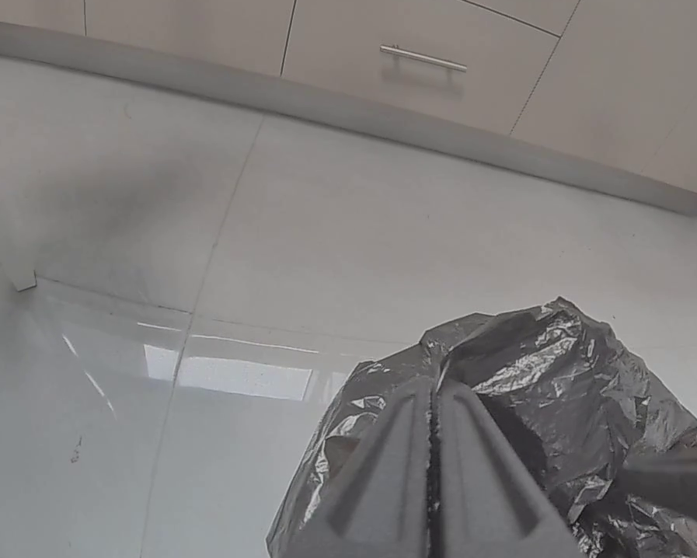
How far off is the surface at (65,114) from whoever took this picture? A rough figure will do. About 63 cm.
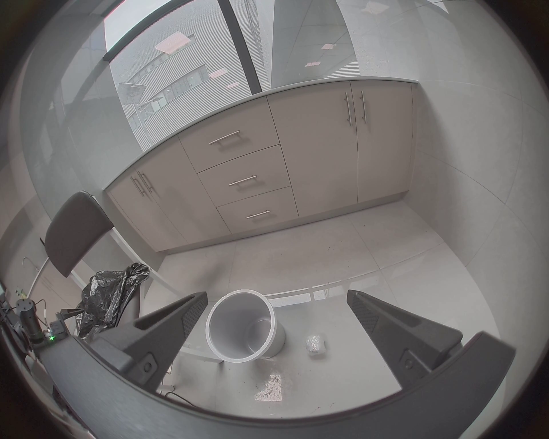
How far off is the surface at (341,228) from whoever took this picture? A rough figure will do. About 88 cm.
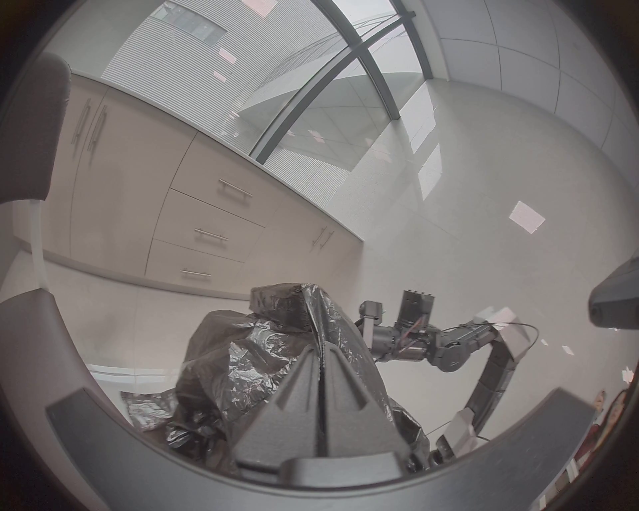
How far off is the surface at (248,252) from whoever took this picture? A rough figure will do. About 84 cm.
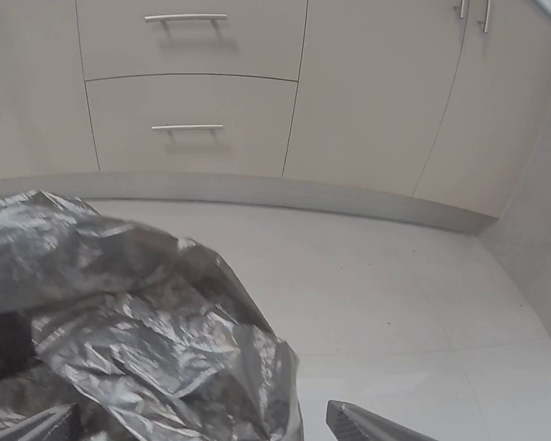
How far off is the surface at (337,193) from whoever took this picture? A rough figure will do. About 76 cm.
